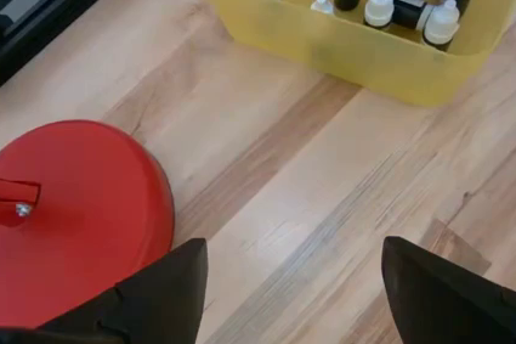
Question: Find: distance between gripper tips and the yellow plastic bin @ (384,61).
Answer: About 162 mm.

